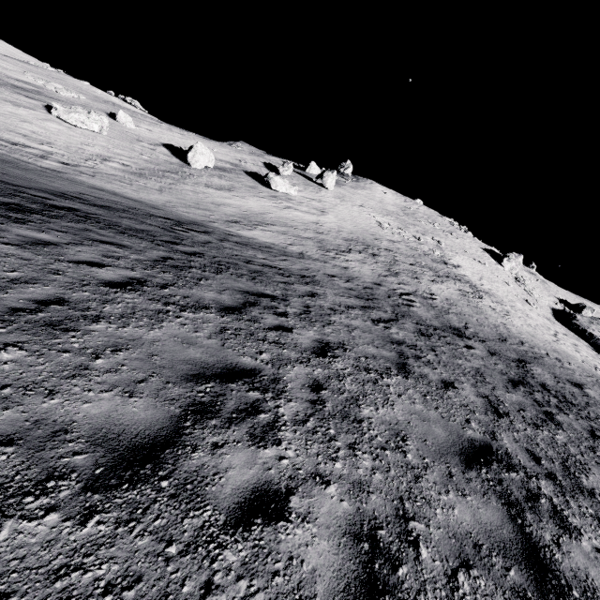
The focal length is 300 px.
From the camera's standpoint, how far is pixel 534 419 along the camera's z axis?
6961 millimetres

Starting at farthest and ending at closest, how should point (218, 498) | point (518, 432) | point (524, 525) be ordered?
point (518, 432), point (524, 525), point (218, 498)

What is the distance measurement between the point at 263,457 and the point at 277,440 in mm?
338

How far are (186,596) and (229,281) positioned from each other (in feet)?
22.9

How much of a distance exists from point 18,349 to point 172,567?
287 cm

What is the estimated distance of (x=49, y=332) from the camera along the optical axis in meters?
3.72

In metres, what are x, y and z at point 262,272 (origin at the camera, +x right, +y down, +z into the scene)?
(-1.32, -0.99, 10.72)

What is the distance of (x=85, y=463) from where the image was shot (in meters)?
2.41

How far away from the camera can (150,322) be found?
4.83 meters

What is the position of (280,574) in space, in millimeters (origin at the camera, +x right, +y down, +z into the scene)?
(-140, 2000, 2188)

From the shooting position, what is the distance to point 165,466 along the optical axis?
2.64 meters

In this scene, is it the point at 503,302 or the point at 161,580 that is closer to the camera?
the point at 161,580

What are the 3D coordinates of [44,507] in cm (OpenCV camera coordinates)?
(-174, 141, 204)

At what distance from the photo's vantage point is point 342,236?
81.3ft

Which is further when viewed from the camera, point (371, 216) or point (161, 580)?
point (371, 216)

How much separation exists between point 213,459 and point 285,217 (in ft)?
75.0

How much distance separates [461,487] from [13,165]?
63.2 feet

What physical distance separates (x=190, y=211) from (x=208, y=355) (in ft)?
49.3

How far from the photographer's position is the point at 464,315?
648 inches

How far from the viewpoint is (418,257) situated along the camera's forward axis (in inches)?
1142

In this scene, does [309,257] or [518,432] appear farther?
[309,257]

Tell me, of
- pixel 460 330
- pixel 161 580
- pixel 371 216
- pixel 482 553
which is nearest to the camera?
pixel 161 580

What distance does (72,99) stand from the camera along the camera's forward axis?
3050 cm
